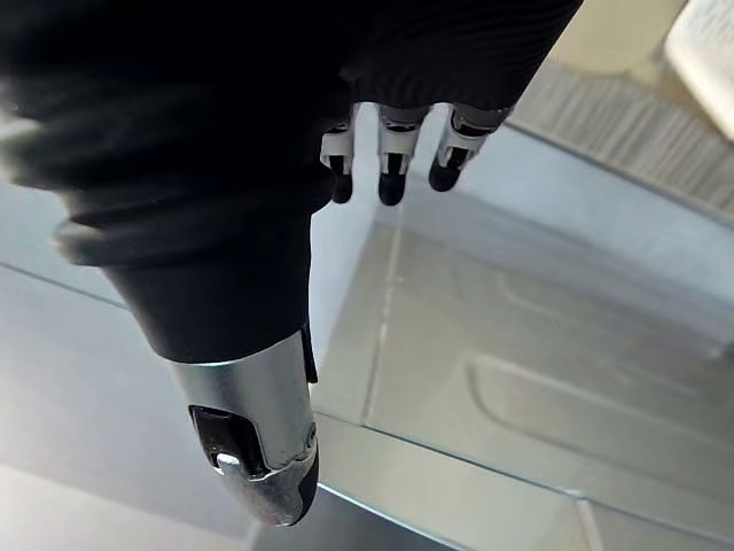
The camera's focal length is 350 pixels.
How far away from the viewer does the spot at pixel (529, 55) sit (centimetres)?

It's roughly 8.1 cm from the lens.

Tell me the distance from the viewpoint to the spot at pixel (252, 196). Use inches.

The camera is 2.1 in from the spot at pixel (252, 196).

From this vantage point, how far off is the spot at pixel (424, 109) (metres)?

Maybe 0.127 m.

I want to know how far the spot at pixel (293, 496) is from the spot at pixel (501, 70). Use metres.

Just about 0.116 m.

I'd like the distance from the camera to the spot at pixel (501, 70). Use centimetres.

Roughly 8.3 cm from the viewpoint.

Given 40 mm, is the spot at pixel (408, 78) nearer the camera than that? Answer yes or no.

no

